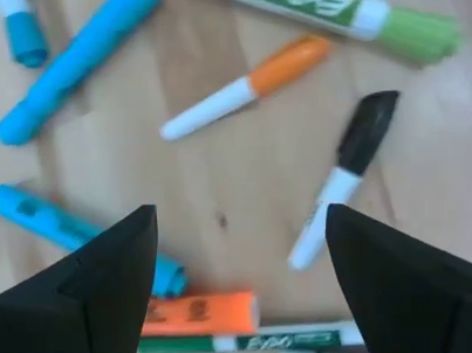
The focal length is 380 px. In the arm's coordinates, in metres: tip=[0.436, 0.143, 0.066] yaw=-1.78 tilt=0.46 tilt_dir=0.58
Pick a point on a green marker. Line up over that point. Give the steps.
Green marker: at (421, 34)
Where the gripper would land: (280, 186)
Offset right in the image ≈ 0.056 m
Offset up in the image ≈ 0.062 m
Image right, in the arm's axes = (cos(yaw), sin(yaw)) = (cos(-1.78), sin(-1.78)) = (-0.208, -0.978)
Image up, in the arm's axes = (-sin(yaw), cos(yaw)) = (0.978, -0.208)
Move = offset right · image right + offset up · image up = 0.056 · (-0.208, -0.978) + 0.062 · (0.978, -0.208) = (0.049, -0.068) m
Goal = tip + move = (0.436, 0.143) + (0.049, -0.068) = (0.485, 0.075) m
Distance to move = √(0.049² + (-0.068)²) = 0.084 m
Lined up before the move (within 0.02 m)? 0.084 ≥ 0.02, so no
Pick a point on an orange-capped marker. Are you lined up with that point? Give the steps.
Orange-capped marker: at (291, 62)
Where the gripper would land: (280, 186)
Offset right in the image ≈ 0.007 m
Offset up in the image ≈ 0.056 m
Image right, in the arm's axes = (cos(yaw), sin(yaw)) = (cos(-1.78), sin(-1.78)) = (-0.208, -0.978)
Image up, in the arm's axes = (-sin(yaw), cos(yaw)) = (0.978, -0.208)
Move = offset right · image right + offset up · image up = 0.007 · (-0.208, -0.978) + 0.056 · (0.978, -0.208) = (0.053, -0.018) m
Goal = tip + move = (0.436, 0.143) + (0.053, -0.018) = (0.489, 0.125) m
Distance to move = √(0.053² + (-0.018)²) = 0.056 m
Lined up (within 0.02 m)? 0.056 ≥ 0.02, so no
